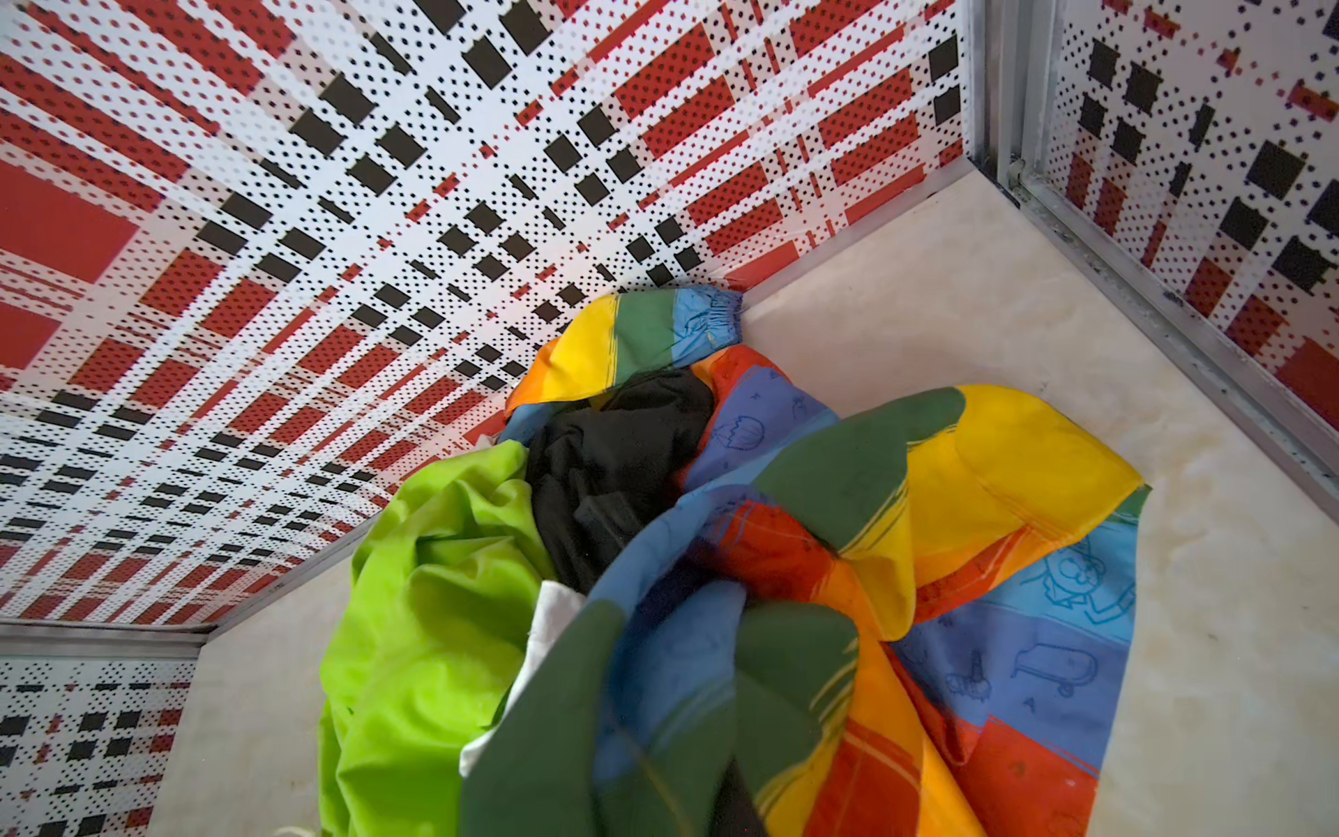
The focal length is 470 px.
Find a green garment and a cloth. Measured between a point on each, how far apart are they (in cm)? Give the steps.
Green garment: at (425, 652), depth ≈ 21.7 cm
Cloth: at (607, 455), depth ≈ 30.6 cm
Offset in the image plane ≈ 10.5 cm
Depth offset = 30.6 - 21.7 = 8.9 cm
Straight-line distance = sqrt(offset in the image plane^2 + depth offset^2) = sqrt(10.5^2 + 8.9^2) = 13.8 cm
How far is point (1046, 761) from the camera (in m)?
0.208
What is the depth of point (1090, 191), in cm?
33.5
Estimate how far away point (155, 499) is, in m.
0.512
